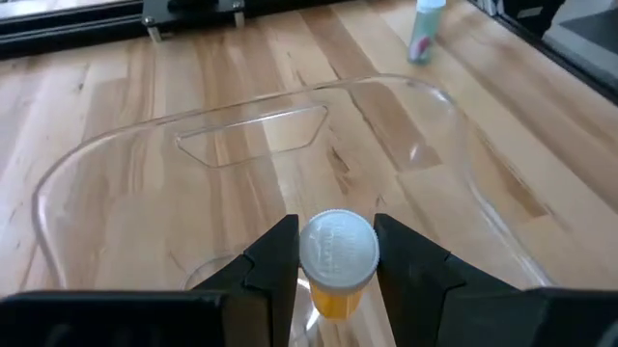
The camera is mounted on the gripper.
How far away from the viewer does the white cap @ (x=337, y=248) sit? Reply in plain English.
Estimated at 9.4 centimeters.
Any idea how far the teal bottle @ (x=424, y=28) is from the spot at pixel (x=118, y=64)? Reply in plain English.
approx 33.9 centimeters
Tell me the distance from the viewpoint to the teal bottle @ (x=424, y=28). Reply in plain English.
Looks like 31.5 centimeters.
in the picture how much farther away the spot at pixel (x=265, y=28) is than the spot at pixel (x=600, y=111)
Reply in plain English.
by 11.1 centimeters
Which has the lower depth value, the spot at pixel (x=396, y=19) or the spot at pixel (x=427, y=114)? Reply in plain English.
Going with the spot at pixel (x=427, y=114).
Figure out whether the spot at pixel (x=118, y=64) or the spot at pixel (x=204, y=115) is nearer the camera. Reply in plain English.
The spot at pixel (x=204, y=115), it seems.
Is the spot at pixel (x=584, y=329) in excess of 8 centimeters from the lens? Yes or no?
No.
